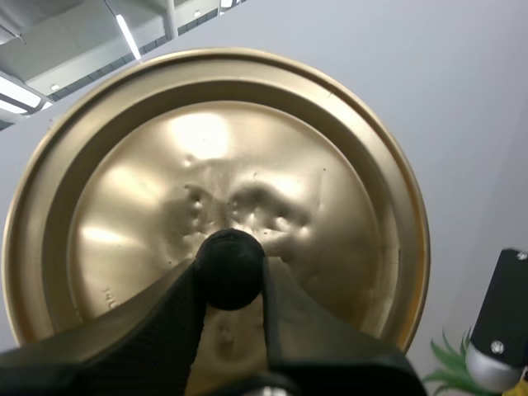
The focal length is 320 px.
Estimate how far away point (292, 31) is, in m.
0.429
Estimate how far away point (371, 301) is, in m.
0.165
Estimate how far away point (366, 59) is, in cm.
42.7
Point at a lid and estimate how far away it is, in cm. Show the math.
Pixel: (200, 142)
Endpoints: (17, 193), (422, 200)
Apparent size = sqrt((422 - 17)**2 + (200 - 193)**2) = 405 px
True size ~ 19.3 cm
Distance from the camera = focal length * true size / apparent size = 320 * 19.3 / 405 = 15.2 cm
